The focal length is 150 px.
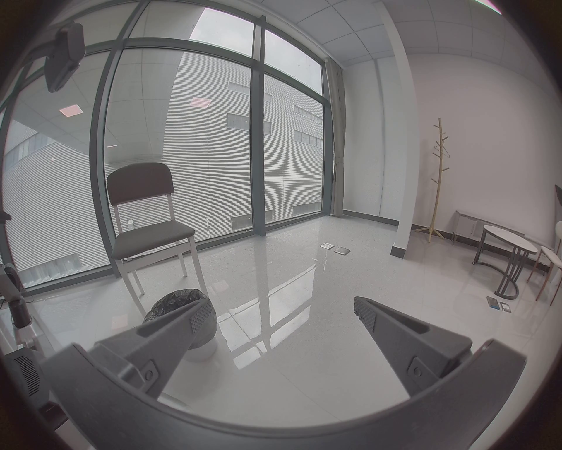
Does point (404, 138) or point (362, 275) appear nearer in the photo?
point (362, 275)

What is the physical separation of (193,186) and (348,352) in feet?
5.330

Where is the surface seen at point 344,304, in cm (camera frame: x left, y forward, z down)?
(-36.2, 75.5, 44.7)

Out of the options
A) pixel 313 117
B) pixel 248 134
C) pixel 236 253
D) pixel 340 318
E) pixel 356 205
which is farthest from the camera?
pixel 356 205

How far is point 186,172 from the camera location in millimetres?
1203

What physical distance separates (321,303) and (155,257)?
850 millimetres

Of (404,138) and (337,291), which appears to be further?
(404,138)

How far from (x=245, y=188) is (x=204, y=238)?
70.5 centimetres

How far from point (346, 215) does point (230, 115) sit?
247.6cm

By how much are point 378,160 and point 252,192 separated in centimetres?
209.2

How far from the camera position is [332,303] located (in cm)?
77.3

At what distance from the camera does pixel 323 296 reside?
0.833m

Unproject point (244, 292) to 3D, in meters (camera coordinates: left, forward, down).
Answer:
(0.221, 0.873, 0.411)

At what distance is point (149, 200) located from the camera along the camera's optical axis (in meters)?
1.014

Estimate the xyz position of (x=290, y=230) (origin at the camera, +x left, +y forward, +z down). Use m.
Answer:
(-0.128, 1.936, 0.069)

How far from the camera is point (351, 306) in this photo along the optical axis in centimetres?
73.5

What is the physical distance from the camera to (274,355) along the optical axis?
49.7cm

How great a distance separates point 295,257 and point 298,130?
179.1 centimetres

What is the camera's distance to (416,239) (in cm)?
158.7

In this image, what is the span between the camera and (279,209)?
2.065 m

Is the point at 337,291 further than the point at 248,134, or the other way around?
the point at 248,134

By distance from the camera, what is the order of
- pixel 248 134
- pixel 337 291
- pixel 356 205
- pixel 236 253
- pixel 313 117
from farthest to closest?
pixel 356 205 → pixel 313 117 → pixel 248 134 → pixel 236 253 → pixel 337 291

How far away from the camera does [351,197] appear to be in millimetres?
2622
